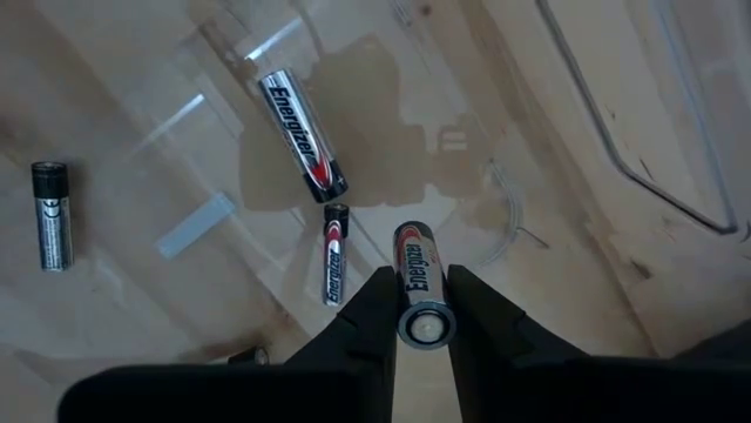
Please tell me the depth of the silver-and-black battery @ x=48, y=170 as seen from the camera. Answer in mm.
Approximately 141 millimeters.
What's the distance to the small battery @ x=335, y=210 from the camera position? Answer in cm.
Approximately 15.4 centimeters.
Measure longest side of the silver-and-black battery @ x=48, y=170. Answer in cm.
Approximately 4.3 centimeters.
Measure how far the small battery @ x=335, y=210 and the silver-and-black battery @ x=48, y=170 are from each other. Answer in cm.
Approximately 10.7 centimeters.
